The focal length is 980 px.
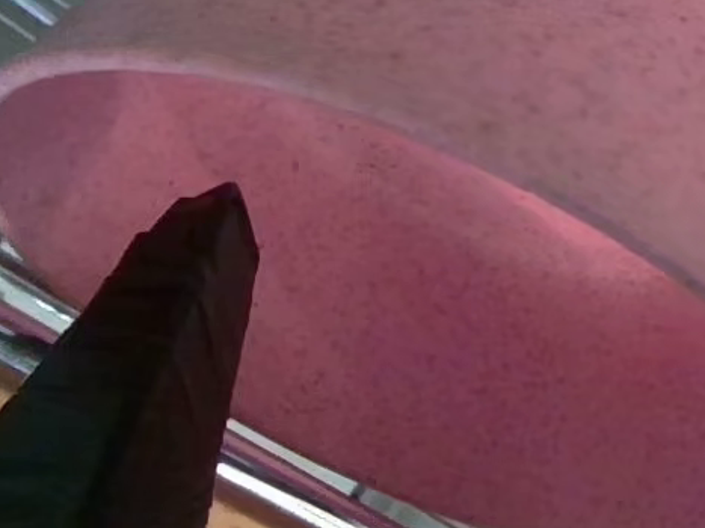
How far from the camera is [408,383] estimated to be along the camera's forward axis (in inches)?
6.64

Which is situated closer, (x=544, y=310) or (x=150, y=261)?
(x=150, y=261)

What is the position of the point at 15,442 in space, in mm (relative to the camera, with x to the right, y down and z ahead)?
(-26, 14, 86)

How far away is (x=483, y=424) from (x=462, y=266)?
30 mm

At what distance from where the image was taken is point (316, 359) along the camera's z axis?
0.17 m

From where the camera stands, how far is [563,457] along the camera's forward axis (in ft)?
0.51

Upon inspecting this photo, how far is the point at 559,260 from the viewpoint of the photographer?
0.571 ft

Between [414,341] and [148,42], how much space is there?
9.4 cm

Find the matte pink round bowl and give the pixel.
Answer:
(494,192)

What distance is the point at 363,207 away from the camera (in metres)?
0.18

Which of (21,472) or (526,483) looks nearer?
(21,472)

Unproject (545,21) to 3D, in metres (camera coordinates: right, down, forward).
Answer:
(0.017, -0.022, 0.086)

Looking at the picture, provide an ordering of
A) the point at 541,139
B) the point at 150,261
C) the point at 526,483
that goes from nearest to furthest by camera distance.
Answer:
the point at 541,139
the point at 150,261
the point at 526,483

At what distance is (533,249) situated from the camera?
17.6cm

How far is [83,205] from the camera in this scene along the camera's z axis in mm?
150

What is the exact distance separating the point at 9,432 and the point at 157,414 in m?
0.01

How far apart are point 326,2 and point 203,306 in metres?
0.04

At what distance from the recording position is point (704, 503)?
0.14m
